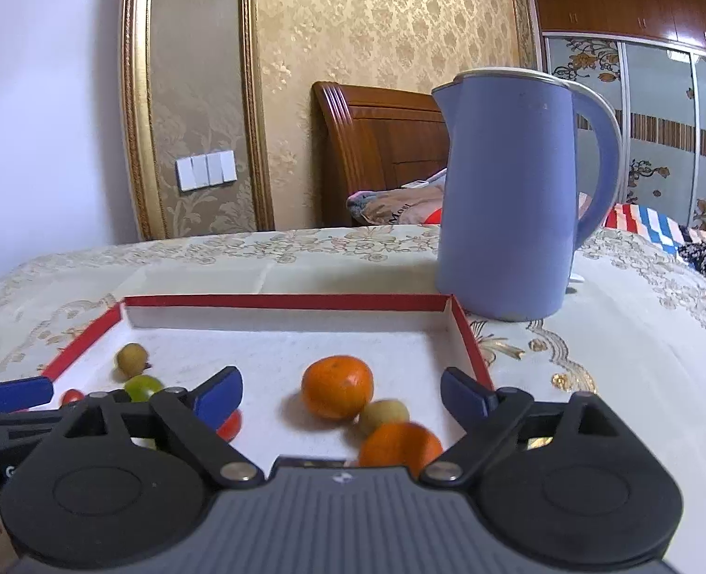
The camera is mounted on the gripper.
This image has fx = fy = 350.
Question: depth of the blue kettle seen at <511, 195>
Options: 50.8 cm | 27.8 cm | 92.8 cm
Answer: 27.8 cm

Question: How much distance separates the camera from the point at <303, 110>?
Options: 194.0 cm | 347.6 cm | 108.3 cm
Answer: 108.3 cm

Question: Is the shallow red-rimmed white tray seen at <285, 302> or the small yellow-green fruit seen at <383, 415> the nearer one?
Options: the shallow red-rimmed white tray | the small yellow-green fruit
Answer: the small yellow-green fruit

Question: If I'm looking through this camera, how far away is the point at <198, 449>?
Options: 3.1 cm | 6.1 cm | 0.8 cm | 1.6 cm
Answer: 6.1 cm

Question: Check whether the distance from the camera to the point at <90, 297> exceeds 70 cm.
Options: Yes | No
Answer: No

